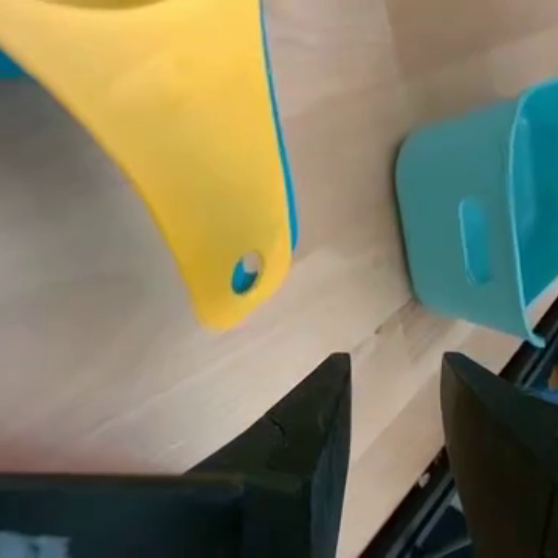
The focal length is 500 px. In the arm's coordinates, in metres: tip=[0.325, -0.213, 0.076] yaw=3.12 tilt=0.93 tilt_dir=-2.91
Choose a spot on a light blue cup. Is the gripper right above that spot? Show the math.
Light blue cup: at (454, 199)
Where the gripper would land: (182, 324)
Error right in the image ≈ 0.095 m
Error up in the image ≈ 0.039 m
Image right, in the arm's axes = (cos(yaw), sin(yaw)) = (cos(3.12), sin(3.12)) = (-1.000, 0.022)
Image up, in the arm's axes = (-sin(yaw), cos(yaw)) = (-0.022, -1.000)
Move = error right × image right + error up × image up = 0.095 × (-1.000, 0.022) + 0.039 × (-0.022, -1.000) = (-0.096, -0.037) m
Target = tip + move = (0.325, -0.213) + (-0.096, -0.037) = (0.229, -0.250) m
Distance to move = √((-0.096)² + (-0.037)²) = 0.103 m
Lined up (within 0.02 m)? 0.103 ≥ 0.02, so no
